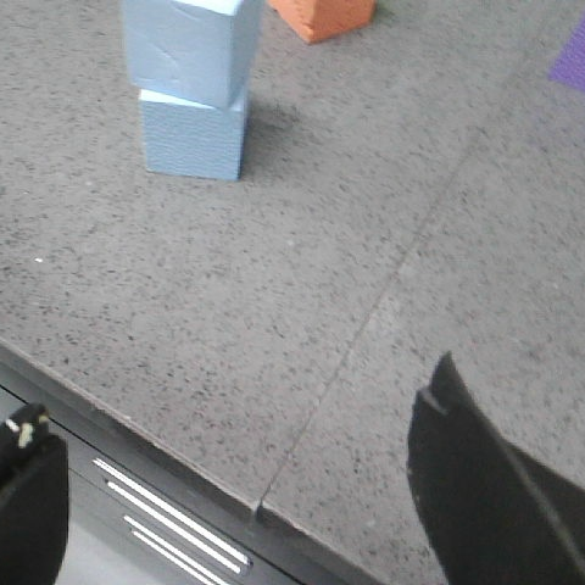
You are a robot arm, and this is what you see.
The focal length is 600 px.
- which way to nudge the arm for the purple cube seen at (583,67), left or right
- Right.
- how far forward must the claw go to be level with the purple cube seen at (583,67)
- 14 inches.
